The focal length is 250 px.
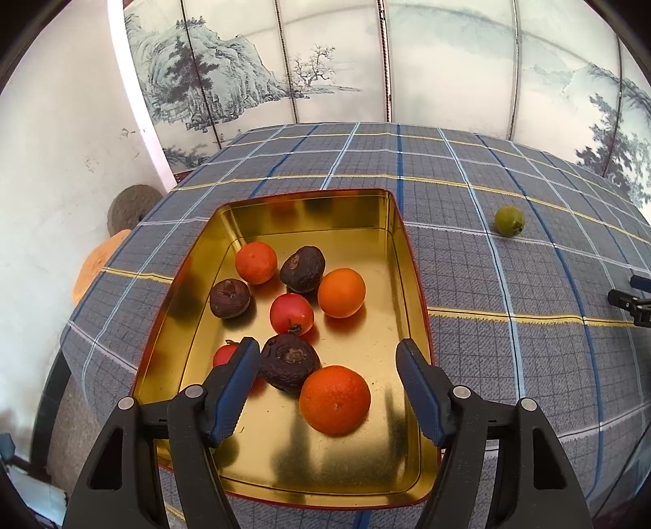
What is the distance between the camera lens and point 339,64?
2.367 feet

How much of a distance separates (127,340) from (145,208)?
150.5 cm

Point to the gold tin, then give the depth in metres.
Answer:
[407,261], 0.173 metres

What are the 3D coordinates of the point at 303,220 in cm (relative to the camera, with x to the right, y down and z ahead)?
(-2.4, -5.6, 25.1)

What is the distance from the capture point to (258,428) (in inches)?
5.54

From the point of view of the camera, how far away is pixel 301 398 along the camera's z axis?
12.6 cm

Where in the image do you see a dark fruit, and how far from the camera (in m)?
[289,362], 0.145 m

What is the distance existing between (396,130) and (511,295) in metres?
0.465

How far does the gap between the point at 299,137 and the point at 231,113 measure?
34.68 inches

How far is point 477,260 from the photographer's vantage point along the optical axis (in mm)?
213

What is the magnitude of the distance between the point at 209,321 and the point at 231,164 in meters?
0.382

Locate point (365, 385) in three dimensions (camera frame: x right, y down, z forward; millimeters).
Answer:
(22, 62, 131)

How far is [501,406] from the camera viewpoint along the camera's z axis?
6.5 cm

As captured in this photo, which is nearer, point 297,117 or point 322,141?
point 322,141

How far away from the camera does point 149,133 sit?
3.774ft

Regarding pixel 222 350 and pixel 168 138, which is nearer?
pixel 222 350

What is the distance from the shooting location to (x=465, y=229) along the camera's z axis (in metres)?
0.244

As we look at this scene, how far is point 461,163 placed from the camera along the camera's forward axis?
1.178ft

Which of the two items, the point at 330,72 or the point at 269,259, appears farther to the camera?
the point at 330,72

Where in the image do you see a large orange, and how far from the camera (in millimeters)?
[335,400], 118 millimeters
